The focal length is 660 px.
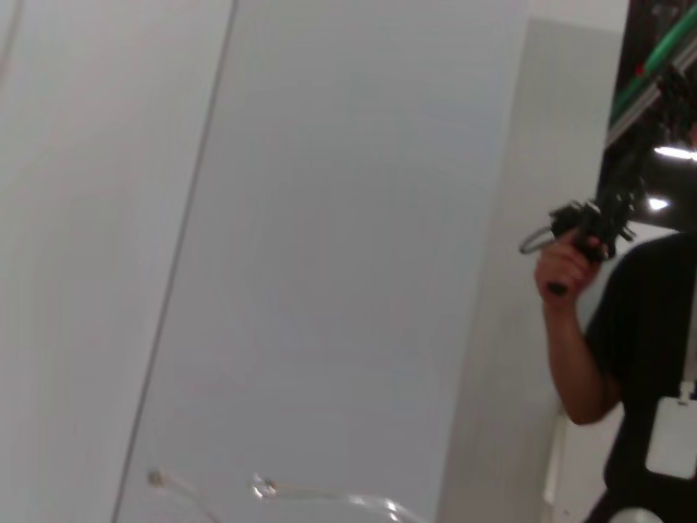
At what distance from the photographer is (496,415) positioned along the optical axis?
171.2 centimetres

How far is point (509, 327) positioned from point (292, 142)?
1.064m

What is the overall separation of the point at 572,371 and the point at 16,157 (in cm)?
88.8

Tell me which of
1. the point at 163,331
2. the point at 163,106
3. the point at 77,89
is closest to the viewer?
the point at 77,89

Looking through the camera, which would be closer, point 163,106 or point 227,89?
point 163,106

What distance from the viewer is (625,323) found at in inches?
43.60

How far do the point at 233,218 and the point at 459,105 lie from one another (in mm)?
331

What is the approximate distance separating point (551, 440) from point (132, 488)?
119.6 cm

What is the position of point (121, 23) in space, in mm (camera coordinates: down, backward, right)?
(-217, -604, -198)

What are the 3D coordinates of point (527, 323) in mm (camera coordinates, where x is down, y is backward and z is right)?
(154, -1746, 488)

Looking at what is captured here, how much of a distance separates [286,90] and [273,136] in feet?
0.210

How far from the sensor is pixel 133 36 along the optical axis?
2.074ft

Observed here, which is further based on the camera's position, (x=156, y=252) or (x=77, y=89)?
(x=156, y=252)

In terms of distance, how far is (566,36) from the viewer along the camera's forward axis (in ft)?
6.036

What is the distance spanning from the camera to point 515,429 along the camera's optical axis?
1706 mm

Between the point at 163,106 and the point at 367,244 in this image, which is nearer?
the point at 163,106

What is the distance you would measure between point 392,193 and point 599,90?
120.8 cm

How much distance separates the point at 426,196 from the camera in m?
0.861

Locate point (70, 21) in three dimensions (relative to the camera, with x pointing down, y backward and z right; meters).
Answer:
(-0.190, -0.524, -0.212)

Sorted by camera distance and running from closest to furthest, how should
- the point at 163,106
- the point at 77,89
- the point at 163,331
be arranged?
the point at 77,89 < the point at 163,106 < the point at 163,331

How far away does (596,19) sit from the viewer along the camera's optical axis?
6.057 ft

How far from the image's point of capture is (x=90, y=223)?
24.31 inches

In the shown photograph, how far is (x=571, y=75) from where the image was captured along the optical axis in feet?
5.986
